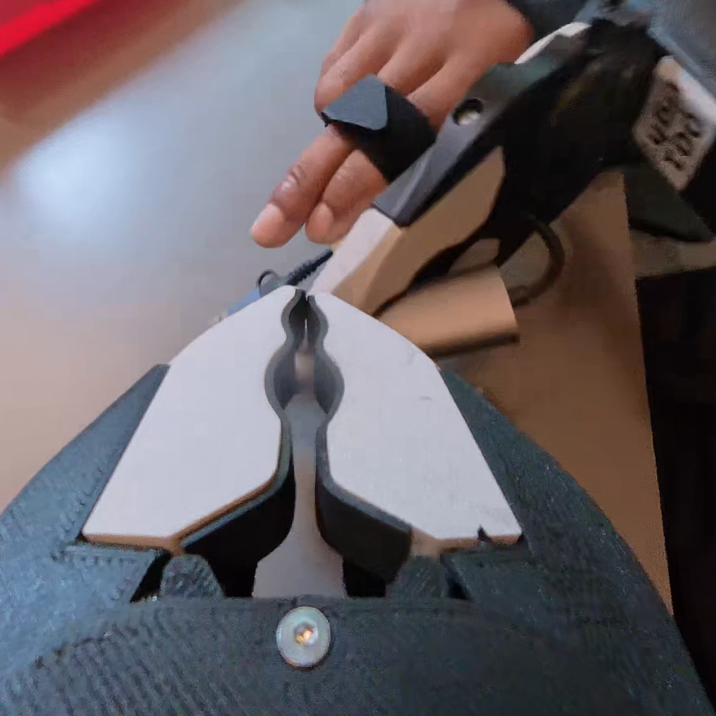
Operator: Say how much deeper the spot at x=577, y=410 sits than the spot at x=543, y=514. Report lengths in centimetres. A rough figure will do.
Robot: 19
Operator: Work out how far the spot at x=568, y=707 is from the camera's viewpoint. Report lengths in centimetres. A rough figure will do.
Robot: 5
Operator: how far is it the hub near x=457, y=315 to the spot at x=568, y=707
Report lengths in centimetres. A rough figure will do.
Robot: 11
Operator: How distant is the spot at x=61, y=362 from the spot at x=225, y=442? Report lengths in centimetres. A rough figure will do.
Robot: 17
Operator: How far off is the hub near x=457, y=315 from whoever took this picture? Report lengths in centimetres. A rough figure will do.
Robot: 15
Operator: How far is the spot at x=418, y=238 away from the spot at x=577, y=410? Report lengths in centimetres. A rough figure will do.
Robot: 17
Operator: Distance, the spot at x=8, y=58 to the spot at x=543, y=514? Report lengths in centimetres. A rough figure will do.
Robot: 35
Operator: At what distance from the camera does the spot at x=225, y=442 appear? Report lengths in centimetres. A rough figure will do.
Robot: 8
